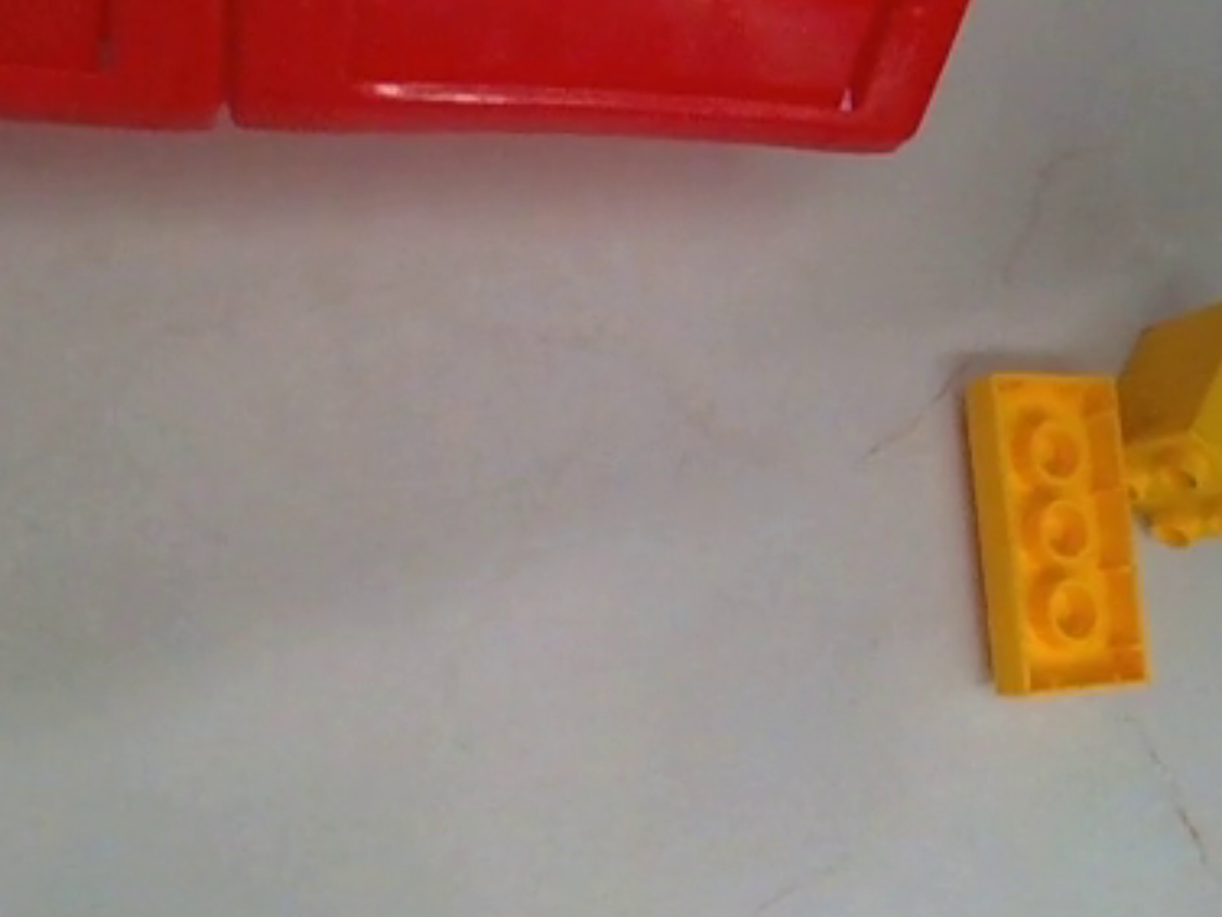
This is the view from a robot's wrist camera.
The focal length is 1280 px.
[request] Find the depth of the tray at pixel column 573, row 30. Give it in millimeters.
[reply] Close to 198 millimeters.
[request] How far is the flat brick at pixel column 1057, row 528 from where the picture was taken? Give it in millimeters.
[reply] 261 millimeters.
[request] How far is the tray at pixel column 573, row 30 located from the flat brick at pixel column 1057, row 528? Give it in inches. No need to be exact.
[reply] Approximately 5 inches.
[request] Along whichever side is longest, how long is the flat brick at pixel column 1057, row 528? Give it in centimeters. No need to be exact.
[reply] Looks like 6 centimeters.
